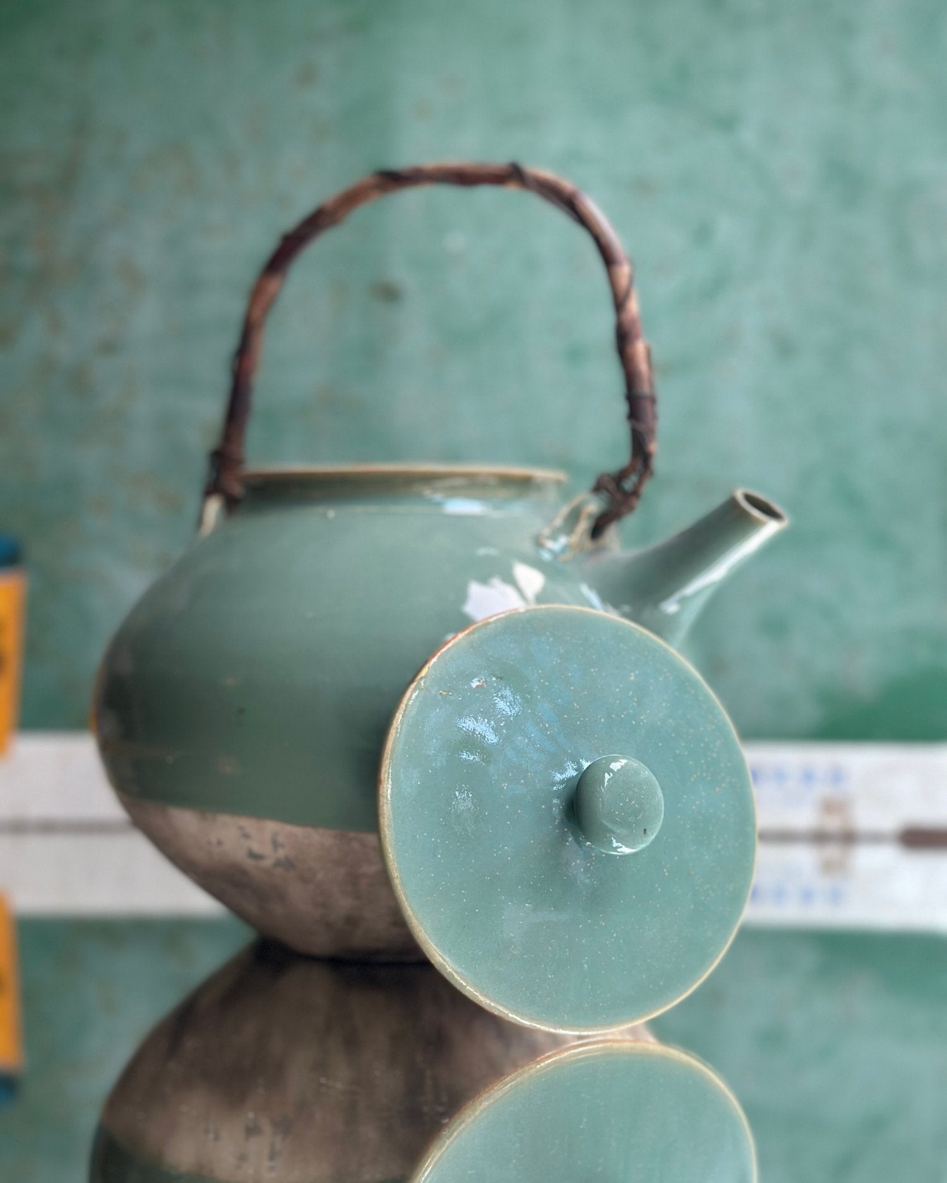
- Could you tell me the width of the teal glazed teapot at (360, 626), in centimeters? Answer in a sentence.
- For the teal glazed teapot at (360, 626), the width is 18.5 cm.
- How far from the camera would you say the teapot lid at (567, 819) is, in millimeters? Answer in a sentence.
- The distance between the lens and the teapot lid at (567, 819) is 454 mm.
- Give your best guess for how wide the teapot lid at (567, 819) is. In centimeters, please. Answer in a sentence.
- Side to side, the width of the teapot lid at (567, 819) is about 9.7 cm.
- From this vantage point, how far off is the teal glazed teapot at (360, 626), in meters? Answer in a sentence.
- From the lens, the teal glazed teapot at (360, 626) is about 0.490 m away.
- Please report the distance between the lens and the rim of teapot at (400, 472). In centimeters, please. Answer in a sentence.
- The range from the camera to the rim of teapot at (400, 472) is 52.0 cm.
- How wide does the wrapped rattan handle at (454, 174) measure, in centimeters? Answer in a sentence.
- The wrapped rattan handle at (454, 174) is roughly 10.7 cm across.
